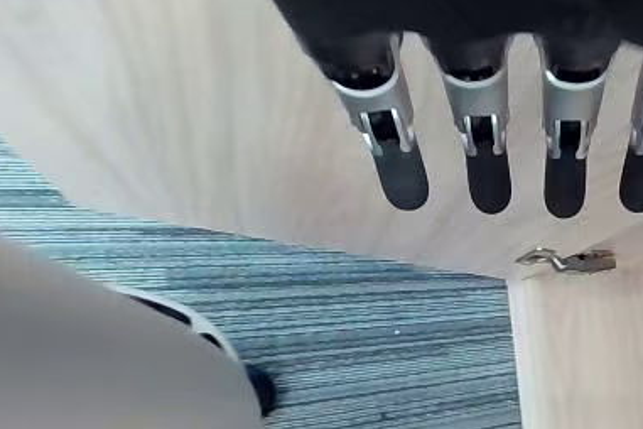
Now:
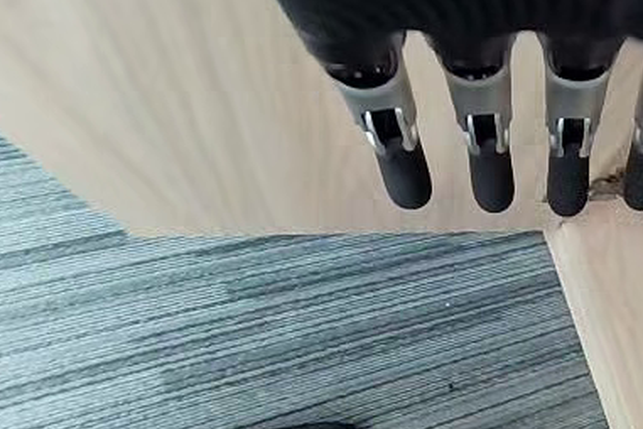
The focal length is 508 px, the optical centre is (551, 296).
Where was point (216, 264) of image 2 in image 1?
[161, 246]
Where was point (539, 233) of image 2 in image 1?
[501, 280]
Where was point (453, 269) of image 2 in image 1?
[410, 296]
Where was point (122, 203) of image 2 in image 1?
[79, 183]
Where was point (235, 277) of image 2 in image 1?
[178, 264]
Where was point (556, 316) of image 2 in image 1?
[500, 361]
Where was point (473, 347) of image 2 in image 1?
[413, 378]
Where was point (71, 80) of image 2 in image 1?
[71, 91]
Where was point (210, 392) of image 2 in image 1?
hidden
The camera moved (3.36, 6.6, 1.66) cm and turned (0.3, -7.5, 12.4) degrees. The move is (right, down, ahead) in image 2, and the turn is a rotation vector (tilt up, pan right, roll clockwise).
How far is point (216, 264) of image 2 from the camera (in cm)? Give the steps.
Same point in image 1: (161, 246)
Lens distortion: small
Without the rotation = (161, 246) rotated by (-0.3, 7.5, -12.4) degrees = (256, 324)
Disparity in y = 324 - 264 = 60 px
Pixels from centre = 324 - 296 = 28 px
Depth = (focal length * move down - pixels from centre * move ahead) / disparity = (508 * 6.6 - 28 * 1.66) / 60 = (3352.8 - 46.48) / 60 = 3306.32 / 60 = 55.1 cm
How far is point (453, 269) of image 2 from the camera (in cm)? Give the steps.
Same point in image 1: (410, 296)
Lens distortion: small
Without the rotation = (410, 296) rotated by (-0.3, 7.5, -12.4) degrees = (482, 321)
Disparity in y = 321 - 269 = 52 px
Pixels from centre = 321 - 296 = 25 px
Depth = (focal length * move down - pixels from centre * move ahead) / disparity = (508 * 6.6 - 25 * 1.66) / 52 = (3352.8 - 41.5) / 52 = 3311.3 / 52 = 63.7 cm
